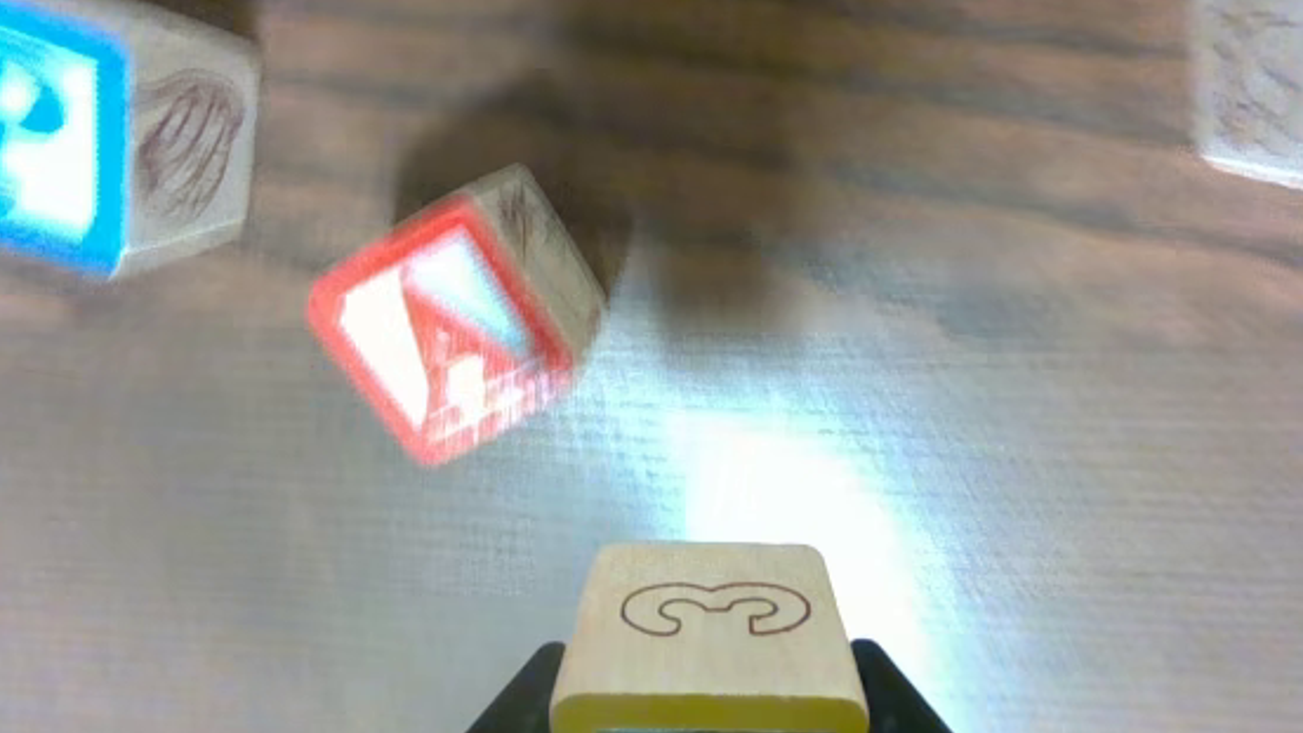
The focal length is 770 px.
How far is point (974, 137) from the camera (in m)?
0.122
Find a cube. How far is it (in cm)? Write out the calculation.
Location: (710, 710)
Edges: (554, 692), (861, 692)
Apparent size = 861 - 554 = 307 px
Physical size: about 2.8 cm
Distance = focal length * physical size / apparent size = 770 * 2.8 / 307 = 7.0 cm
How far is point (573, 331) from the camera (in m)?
0.113
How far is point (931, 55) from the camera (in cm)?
11.7
